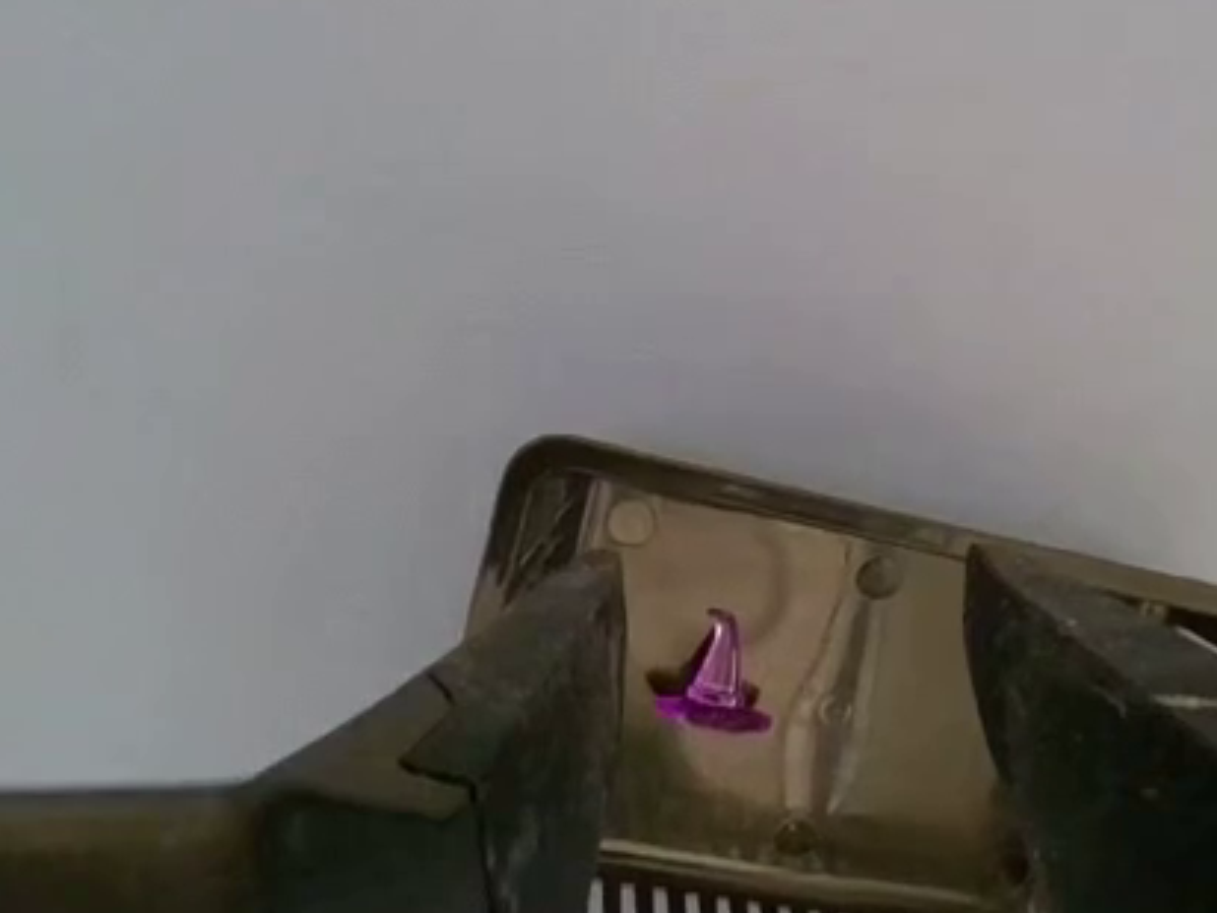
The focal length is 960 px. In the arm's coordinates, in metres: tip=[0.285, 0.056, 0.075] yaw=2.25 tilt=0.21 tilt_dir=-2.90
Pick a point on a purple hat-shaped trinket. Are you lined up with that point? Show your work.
Purple hat-shaped trinket: at (710, 675)
Where the gripper would land: (718, 477)
Offset right in the picture ≈ -0.003 m
Offset up in the picture ≈ -0.039 m
Picture right, in the arm's axes = (cos(yaw), sin(yaw)) = (cos(2.25), sin(2.25)) = (-0.628, 0.778)
Picture up, in the arm's axes = (-sin(yaw), cos(yaw)) = (-0.778, -0.628)
Move = offset right × picture right + offset up × picture up = -0.003 × (-0.628, 0.778) + (-0.039) × (-0.778, -0.628) = (0.032, 0.022) m
Goal = tip + move = (0.285, 0.056) + (0.032, 0.022) = (0.317, 0.078) m
Length of the move = √(0.032² + 0.022²) = 0.039 m
Lined up (within 0.02 m)? 0.039 ≥ 0.02, so no
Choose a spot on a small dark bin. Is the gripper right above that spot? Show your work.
Small dark bin: at (940, 613)
Where the gripper would land: (718, 477)
Offset right in the picture ≈ 0.045 m
Offset up in the picture ≈ -0.029 m
Picture right, in the arm's axes = (cos(yaw), sin(yaw)) = (cos(2.25), sin(2.25)) = (-0.628, 0.778)
Picture up, in the arm's axes = (-sin(yaw), cos(yaw)) = (-0.778, -0.628)
Move = offset right × picture right + offset up × picture up = 0.045 × (-0.628, 0.778) + (-0.029) × (-0.778, -0.628) = (-0.006, 0.053) m
Goal = tip + move = (0.285, 0.056) + (-0.006, 0.053) = (0.279, 0.109) m
Length of the move = √((-0.006)² + 0.053²) = 0.053 m
Lined up (within 0.02 m)? 0.053 ≥ 0.02, so no
